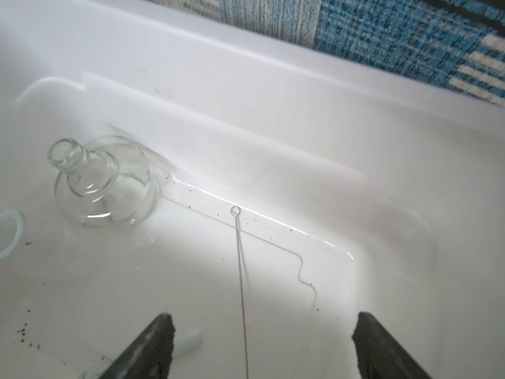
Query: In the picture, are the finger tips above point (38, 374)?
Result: yes
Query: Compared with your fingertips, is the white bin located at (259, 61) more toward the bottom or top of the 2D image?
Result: top
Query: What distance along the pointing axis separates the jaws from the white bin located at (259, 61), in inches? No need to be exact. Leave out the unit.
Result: 2
